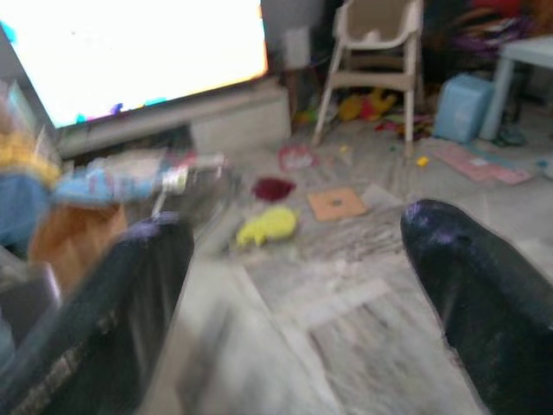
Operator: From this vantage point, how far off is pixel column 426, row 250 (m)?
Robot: about 0.084 m
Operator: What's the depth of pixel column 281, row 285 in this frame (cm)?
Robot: about 117.3 cm
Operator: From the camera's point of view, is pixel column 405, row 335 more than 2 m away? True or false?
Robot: false
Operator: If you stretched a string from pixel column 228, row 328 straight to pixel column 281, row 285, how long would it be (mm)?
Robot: about 222 mm
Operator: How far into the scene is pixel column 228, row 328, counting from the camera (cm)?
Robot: about 105.8 cm
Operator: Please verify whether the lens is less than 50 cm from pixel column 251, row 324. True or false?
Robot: false
